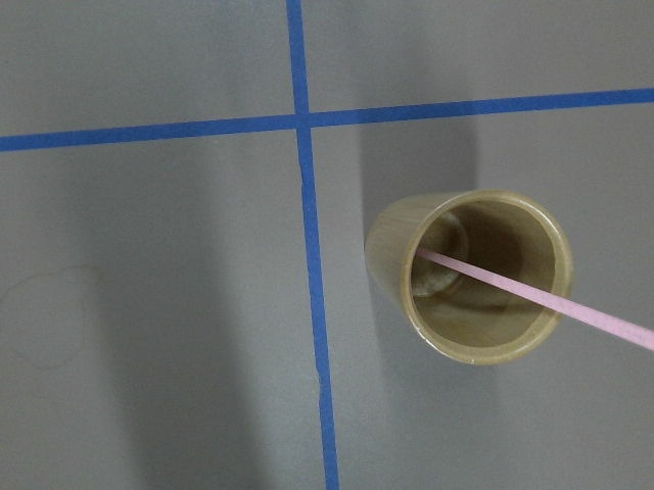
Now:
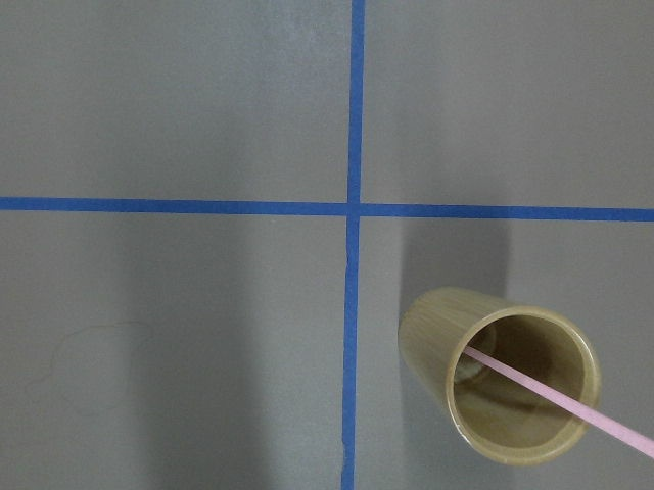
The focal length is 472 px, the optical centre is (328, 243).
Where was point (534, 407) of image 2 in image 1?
[506, 307]
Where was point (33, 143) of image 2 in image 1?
out of view
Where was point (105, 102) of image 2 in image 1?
[12, 25]
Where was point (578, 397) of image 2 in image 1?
[550, 288]
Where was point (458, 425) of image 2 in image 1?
[418, 328]
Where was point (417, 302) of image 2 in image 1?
[381, 215]
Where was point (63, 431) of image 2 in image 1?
[24, 387]
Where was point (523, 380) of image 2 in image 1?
[490, 278]
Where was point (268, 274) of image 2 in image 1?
[217, 201]
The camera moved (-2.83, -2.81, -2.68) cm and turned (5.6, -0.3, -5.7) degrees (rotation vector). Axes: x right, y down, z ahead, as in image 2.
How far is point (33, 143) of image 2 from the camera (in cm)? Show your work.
Same point in image 1: out of view, so can't triangulate
Depth by eye ≈ 35.4 cm
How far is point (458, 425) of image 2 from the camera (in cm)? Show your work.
Same point in image 1: (418, 328)
Lens distortion: small
Without the rotation = (418, 328) rotated by (-5.6, 0.3, 5.7) degrees = (411, 386)
Disparity in x = 411 − 458 = -47 px
Pixels from centre = 411 − 328 = 83 px
Depth = (focal length × move right − pixels from centre × move ahead) / disparity = (472 × (-2.83) − 83 × (-2.68)) / (-47) = (-1335.76 − (-222.44)) / (-47) = -1113.32 / (-47) = 23.7 cm
